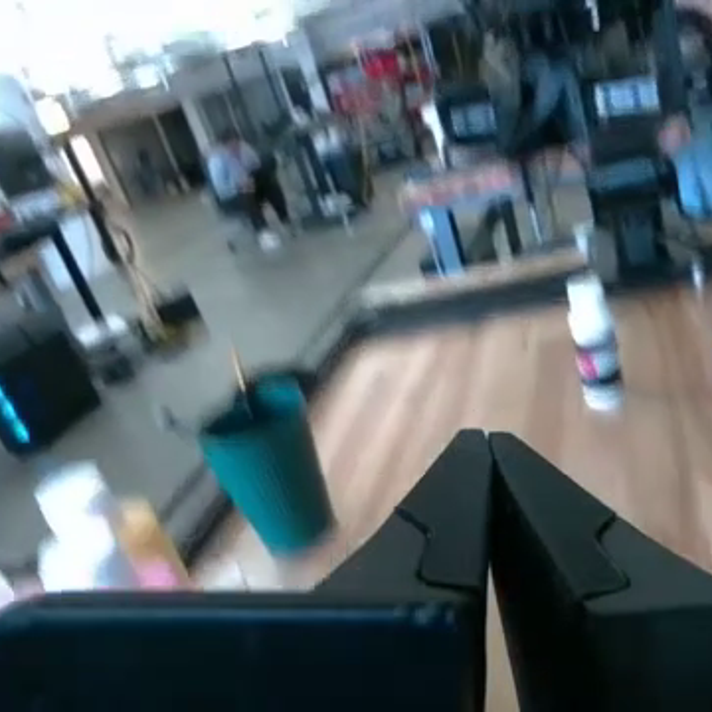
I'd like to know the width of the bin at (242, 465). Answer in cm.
6.9 centimeters
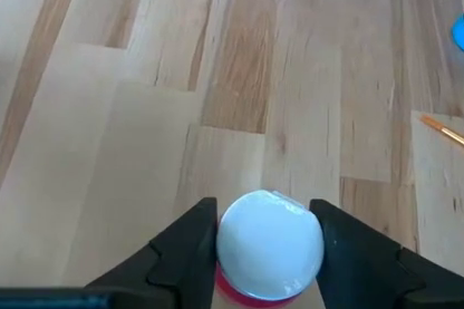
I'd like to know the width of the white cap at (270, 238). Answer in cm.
2.6 centimeters
